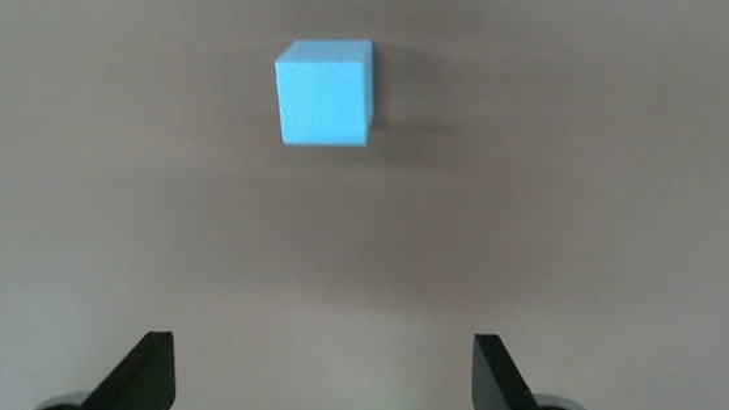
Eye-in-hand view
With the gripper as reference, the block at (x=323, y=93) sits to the left.
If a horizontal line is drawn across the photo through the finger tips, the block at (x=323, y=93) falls above it.
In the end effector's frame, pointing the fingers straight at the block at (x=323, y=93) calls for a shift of 1.3 cm left and 8.6 cm up.
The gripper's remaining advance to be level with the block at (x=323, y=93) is 18.5 cm.
